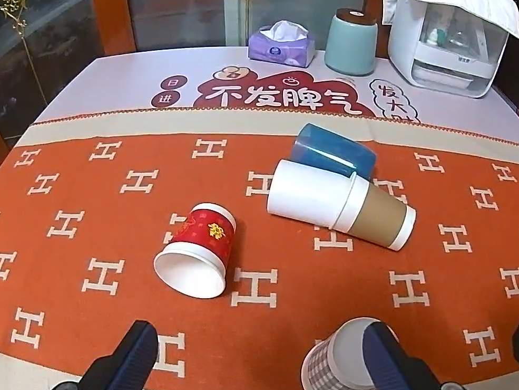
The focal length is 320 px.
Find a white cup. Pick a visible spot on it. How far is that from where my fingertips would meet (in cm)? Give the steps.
Where the fingertips would meet: pixel (261, 321), depth ~ 13.1 cm
White cup: pixel (309, 194), depth ~ 35.8 cm
Ahead = object depth - fingertip depth = 35.8 - 13.1 = 22.7 cm
Right of the fingertips ~ 5.3 cm
Down from the fingertips ~ -8.2 cm
Straight-line distance = sqrt(ahead**2 + right**2 + down**2) = sqrt(22.7**2 + 5.3**2 + (-8.2)**2) = 24.7 cm
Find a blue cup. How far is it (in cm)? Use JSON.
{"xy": [317, 146], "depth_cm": 40.1}
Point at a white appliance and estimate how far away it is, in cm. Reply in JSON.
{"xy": [452, 22], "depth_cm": 51.9}
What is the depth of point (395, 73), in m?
0.69
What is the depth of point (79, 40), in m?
0.80
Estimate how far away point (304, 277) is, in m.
0.36
